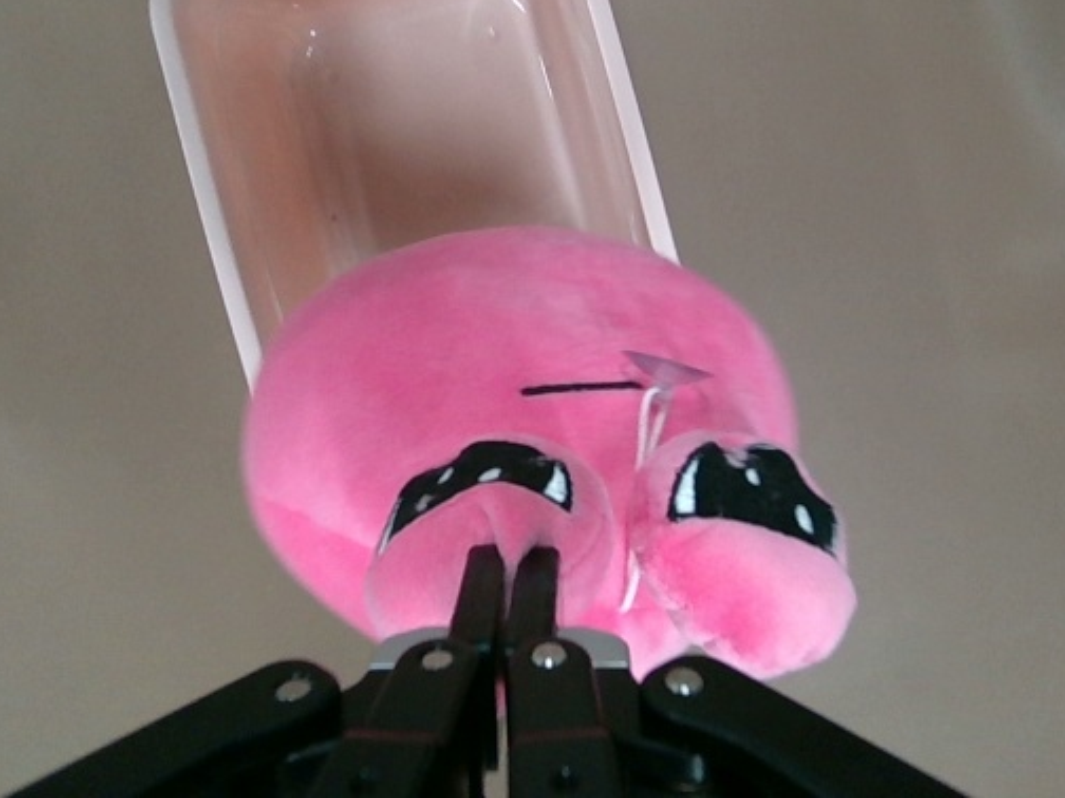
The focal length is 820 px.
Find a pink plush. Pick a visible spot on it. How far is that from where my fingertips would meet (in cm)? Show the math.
Where the fingertips would meet: pixel (513, 592), depth ≈ 16.4 cm
Pink plush: pixel (508, 387), depth ≈ 19.6 cm
Ahead = object depth - fingertip depth = 19.6 - 16.4 = 3.2 cm
Right of the fingertips ≈ -0.3 cm
Down from the fingertips ≈ -3.8 cm
Total distance = sqrt(ahead^2 + right^2 + down^2) = sqrt(3.2^2 + (-0.3)^2 + (-3.8)^2) = 5.0 cm
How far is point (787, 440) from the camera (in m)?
0.194
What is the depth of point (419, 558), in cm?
15.0
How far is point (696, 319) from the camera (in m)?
0.209
